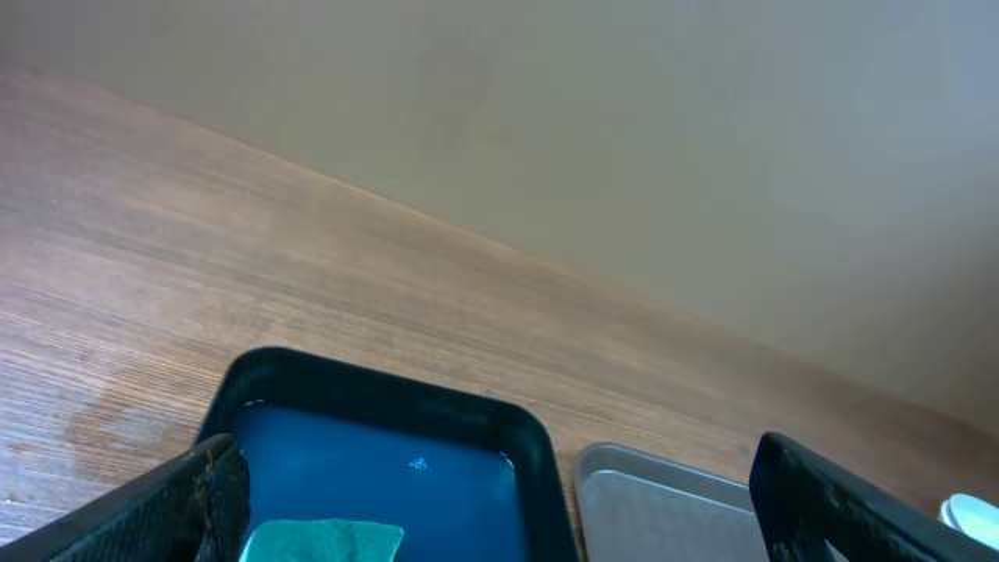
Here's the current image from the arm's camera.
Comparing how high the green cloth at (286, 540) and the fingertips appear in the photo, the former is lower.
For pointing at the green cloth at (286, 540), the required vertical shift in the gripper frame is down.
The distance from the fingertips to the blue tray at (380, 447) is 9.0 inches.
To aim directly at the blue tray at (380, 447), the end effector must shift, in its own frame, down.
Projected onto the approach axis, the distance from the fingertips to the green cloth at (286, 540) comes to 2.7 inches.
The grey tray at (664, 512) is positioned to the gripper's right.
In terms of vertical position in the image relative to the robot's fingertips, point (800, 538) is further down.
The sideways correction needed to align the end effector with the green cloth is 3.4 inches to the left.
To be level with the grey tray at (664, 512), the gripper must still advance 7.1 inches.
